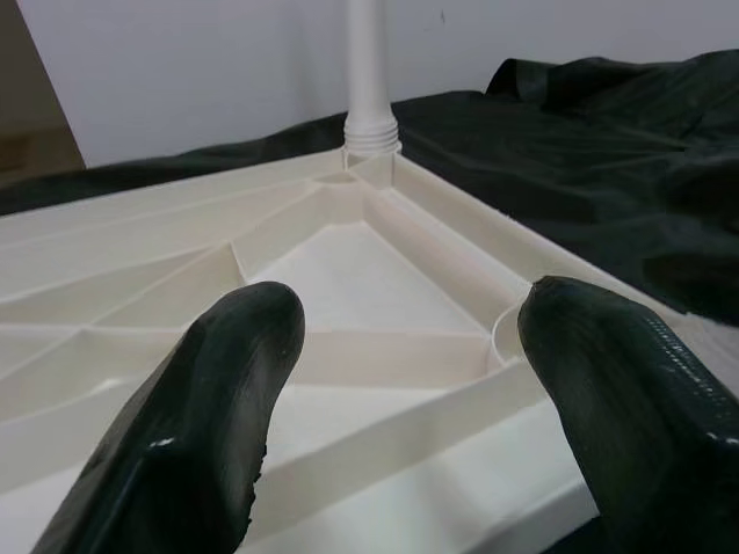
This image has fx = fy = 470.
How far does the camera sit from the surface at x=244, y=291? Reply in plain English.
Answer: I'd say 95 mm.
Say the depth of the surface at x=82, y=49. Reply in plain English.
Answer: Depth: 481 mm.
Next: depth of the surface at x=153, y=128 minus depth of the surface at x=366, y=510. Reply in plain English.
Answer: About 377 mm further away.
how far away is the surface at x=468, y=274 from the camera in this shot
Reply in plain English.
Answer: 268 mm, roughly.
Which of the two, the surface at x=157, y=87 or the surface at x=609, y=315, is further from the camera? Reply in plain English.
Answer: I'd go with the surface at x=157, y=87.
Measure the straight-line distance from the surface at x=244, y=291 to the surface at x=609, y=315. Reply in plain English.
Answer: Straight line: 66 mm.
